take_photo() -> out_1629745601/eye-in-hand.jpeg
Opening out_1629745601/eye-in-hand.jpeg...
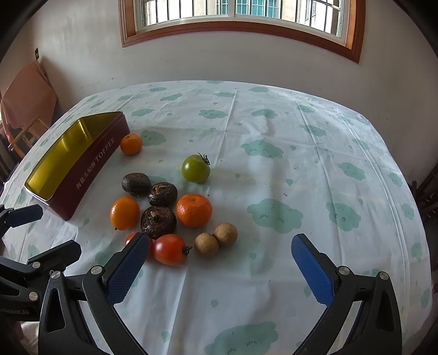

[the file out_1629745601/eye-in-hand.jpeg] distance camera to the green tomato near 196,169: 20.8 cm
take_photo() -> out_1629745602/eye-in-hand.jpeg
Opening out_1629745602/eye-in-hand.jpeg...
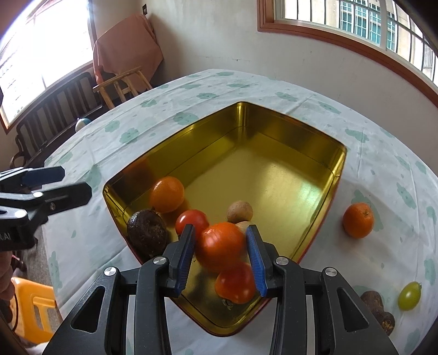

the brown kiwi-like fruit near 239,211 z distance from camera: 15.2 cm
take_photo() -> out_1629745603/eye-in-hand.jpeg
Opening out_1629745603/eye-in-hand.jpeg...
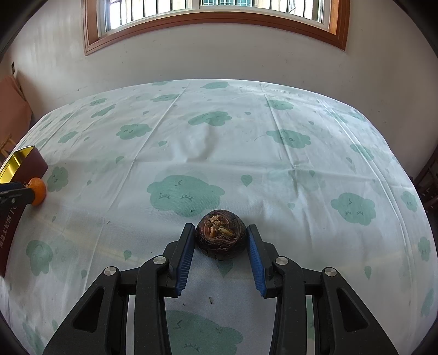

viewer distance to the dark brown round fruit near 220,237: 10.6 cm
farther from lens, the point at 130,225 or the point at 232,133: the point at 232,133
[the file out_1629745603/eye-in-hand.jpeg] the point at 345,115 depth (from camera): 30.7 cm
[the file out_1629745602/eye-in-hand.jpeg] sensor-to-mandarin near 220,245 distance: 9.5 cm
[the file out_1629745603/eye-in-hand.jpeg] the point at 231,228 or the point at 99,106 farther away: the point at 99,106
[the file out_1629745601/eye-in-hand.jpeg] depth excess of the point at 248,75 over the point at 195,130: 51.7 cm
